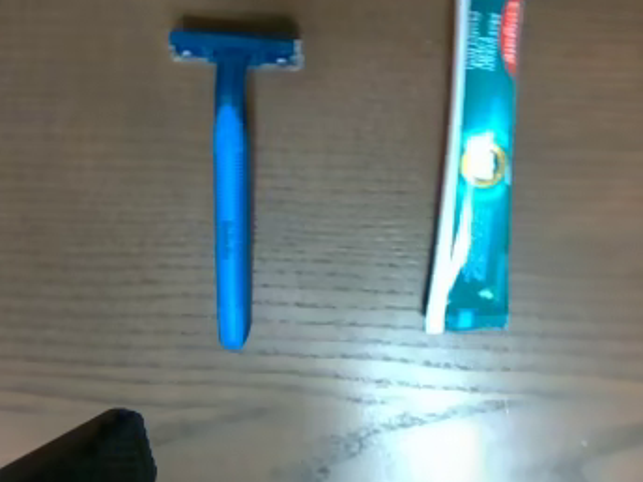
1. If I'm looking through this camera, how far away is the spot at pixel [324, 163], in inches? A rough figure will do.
about 9 inches
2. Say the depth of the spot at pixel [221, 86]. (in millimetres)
about 199 millimetres
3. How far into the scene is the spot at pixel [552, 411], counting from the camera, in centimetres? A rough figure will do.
about 24 centimetres
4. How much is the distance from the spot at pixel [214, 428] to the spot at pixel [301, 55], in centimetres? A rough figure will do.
about 15 centimetres
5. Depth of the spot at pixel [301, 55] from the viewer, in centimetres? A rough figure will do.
about 21 centimetres
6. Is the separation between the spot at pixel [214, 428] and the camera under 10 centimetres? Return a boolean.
false
